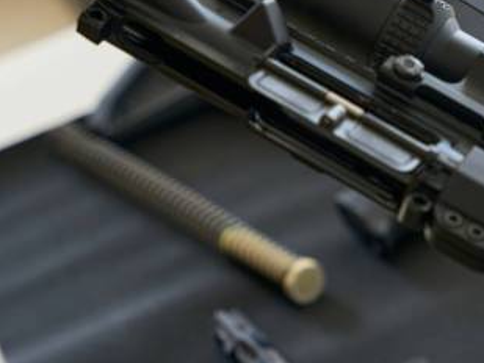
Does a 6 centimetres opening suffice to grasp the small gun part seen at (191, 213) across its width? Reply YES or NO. YES.
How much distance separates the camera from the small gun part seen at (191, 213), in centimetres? 132
